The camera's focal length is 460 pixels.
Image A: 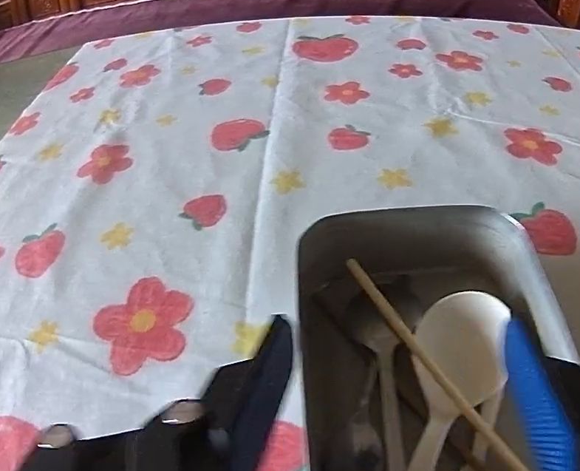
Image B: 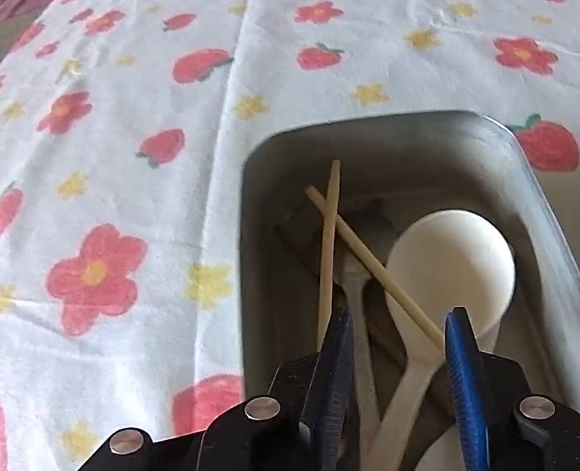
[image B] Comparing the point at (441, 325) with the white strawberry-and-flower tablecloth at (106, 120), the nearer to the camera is the point at (441, 325).
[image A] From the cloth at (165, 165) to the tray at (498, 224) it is 0.272 meters.
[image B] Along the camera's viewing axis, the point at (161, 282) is 0.234 meters out.
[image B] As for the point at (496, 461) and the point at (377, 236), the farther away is the point at (377, 236).
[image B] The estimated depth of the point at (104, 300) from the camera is 0.233 meters.
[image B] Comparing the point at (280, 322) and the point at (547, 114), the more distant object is the point at (547, 114).
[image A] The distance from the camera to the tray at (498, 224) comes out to 0.232 meters.
